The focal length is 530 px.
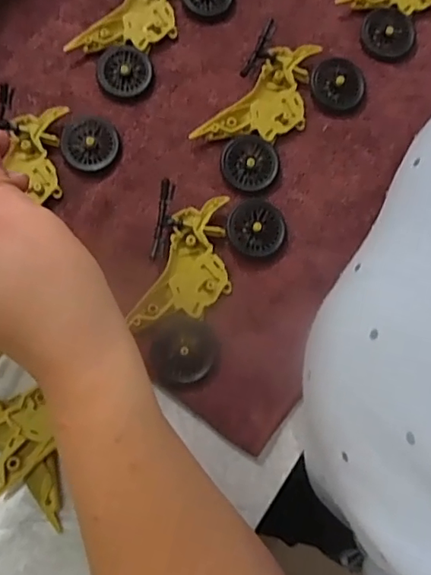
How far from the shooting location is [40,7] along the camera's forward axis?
1.202 ft

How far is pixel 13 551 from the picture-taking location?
0.969ft

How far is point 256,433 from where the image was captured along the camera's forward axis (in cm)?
31.2

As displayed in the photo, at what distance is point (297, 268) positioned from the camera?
332 millimetres

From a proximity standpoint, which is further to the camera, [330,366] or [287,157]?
[287,157]

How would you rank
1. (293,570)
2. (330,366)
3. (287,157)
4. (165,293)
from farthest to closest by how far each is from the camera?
(293,570) > (287,157) > (165,293) > (330,366)

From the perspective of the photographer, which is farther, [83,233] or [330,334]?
[83,233]

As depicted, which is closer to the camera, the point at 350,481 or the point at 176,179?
the point at 350,481

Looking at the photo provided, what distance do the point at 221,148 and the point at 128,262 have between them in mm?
96

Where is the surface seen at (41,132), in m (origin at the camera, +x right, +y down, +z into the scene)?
(-0.112, -0.100, 0.334)

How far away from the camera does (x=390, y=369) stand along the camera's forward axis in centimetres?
22.5

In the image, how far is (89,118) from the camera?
340 millimetres

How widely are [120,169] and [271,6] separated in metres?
0.165

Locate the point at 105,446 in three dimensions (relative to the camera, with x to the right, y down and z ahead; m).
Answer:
(-0.044, 0.062, 0.213)

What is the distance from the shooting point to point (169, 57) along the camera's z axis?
364 mm

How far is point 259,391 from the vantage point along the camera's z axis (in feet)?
1.031

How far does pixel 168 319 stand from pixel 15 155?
145mm

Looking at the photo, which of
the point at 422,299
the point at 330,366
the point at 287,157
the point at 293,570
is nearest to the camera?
the point at 422,299

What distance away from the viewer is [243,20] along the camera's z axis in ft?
1.230

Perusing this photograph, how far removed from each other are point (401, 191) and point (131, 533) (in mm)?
205

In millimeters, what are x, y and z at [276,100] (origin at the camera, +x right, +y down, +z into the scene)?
(40, -126, 354)

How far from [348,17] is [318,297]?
0.687ft

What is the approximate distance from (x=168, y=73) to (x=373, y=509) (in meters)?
0.292
